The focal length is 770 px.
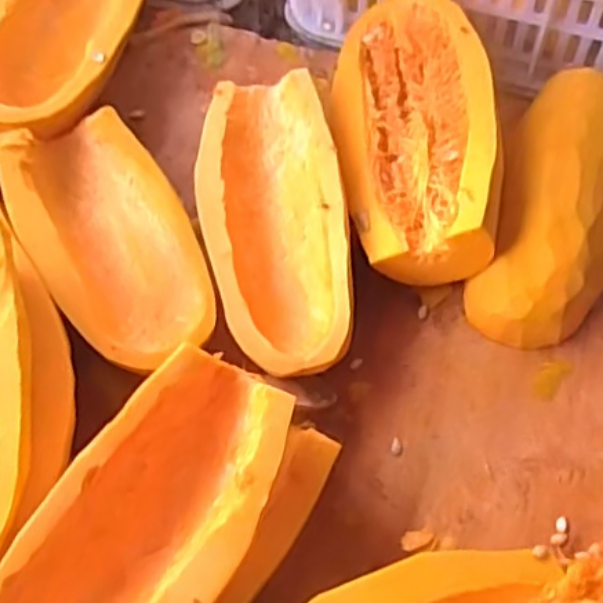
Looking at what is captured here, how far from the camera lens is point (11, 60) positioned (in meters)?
0.62

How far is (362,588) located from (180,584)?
0.312 ft

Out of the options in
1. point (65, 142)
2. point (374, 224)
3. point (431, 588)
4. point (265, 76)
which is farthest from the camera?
point (265, 76)

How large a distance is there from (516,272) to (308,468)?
0.638 ft

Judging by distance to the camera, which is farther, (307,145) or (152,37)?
(152,37)

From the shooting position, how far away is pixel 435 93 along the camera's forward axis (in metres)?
0.57

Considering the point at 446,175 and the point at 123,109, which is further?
the point at 123,109

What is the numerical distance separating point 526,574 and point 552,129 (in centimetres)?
31.5

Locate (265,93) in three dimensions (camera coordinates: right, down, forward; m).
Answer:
(-0.027, -0.156, 0.607)

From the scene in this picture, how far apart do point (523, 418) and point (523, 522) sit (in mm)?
71

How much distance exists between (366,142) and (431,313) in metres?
0.13

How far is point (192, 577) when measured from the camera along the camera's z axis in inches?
15.25

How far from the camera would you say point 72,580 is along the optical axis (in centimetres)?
40.6

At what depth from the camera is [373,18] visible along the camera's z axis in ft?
2.04

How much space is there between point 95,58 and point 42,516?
1.176ft

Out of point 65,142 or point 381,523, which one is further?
point 65,142

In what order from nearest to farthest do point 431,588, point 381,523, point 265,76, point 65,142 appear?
point 431,588
point 381,523
point 65,142
point 265,76

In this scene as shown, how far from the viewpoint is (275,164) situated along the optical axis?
59.0 centimetres

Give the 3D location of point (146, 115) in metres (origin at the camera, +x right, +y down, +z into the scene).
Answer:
(-0.123, -0.147, 0.643)

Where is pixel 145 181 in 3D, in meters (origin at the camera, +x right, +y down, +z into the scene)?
(-0.111, -0.084, 0.567)

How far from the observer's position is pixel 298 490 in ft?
1.46

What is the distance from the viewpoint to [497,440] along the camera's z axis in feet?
1.66

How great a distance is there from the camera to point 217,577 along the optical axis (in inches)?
15.38
